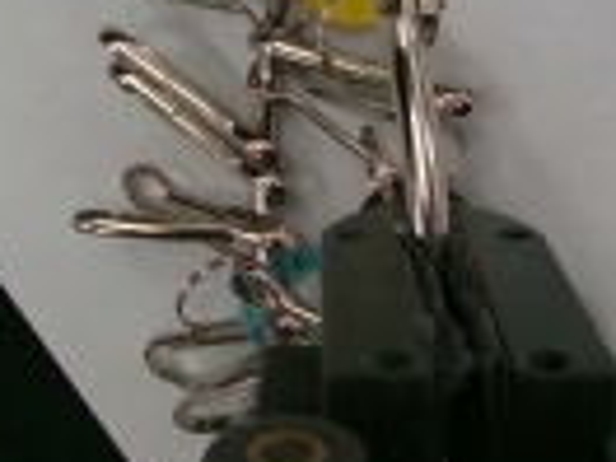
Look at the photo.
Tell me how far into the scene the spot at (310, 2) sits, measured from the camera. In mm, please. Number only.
164
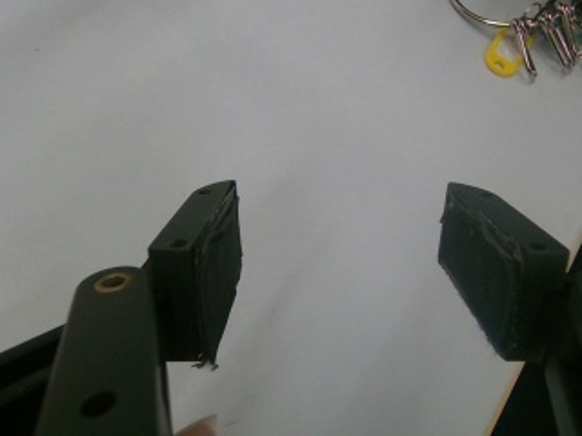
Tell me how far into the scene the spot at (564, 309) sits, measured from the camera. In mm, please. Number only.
73
